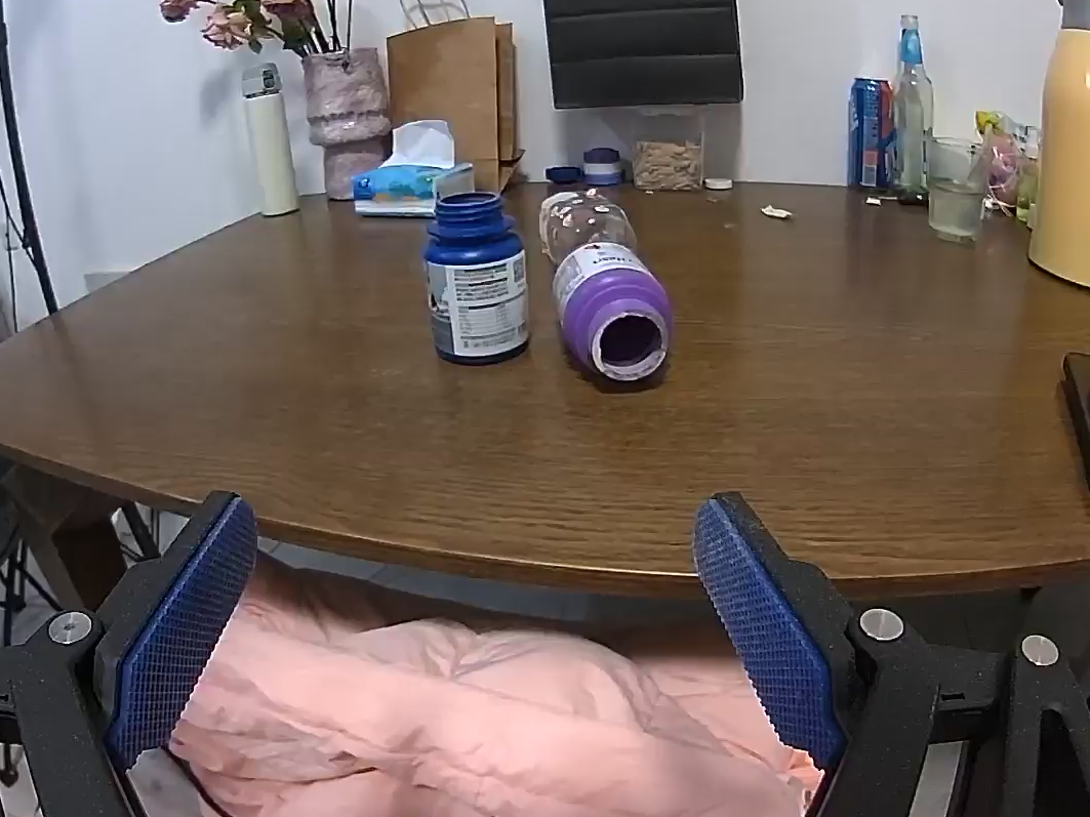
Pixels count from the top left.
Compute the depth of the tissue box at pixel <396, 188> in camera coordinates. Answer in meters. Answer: Roughly 0.787 m.
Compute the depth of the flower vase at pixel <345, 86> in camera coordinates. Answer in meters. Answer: Roughly 0.893 m.
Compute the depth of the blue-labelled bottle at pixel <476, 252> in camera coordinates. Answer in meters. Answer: Roughly 0.365 m.
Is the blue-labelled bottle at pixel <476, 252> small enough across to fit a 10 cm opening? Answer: Yes.
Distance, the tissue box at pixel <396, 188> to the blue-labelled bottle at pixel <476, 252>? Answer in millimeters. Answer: 453 mm or so.
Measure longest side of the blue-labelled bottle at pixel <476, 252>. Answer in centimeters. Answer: That's around 10.4 cm.
